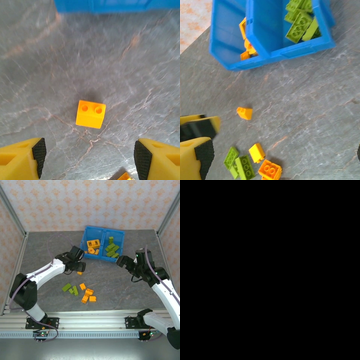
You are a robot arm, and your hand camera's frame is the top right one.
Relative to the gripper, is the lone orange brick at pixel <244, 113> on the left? Yes
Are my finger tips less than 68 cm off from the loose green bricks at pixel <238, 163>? Yes
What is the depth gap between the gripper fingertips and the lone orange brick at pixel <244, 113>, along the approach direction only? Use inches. 10.5 in
